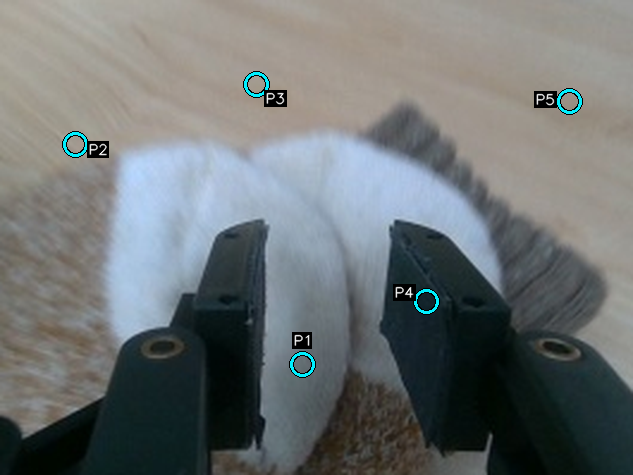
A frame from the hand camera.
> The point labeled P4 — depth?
78 millimeters.
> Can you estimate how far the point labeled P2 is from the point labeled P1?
166 millimeters.
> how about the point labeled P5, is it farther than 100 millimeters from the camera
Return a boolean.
True
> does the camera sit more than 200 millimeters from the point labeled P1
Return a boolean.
False
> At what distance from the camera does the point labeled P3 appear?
238 millimeters.
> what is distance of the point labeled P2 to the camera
217 millimeters.
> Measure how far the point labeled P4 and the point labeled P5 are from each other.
190 millimeters.
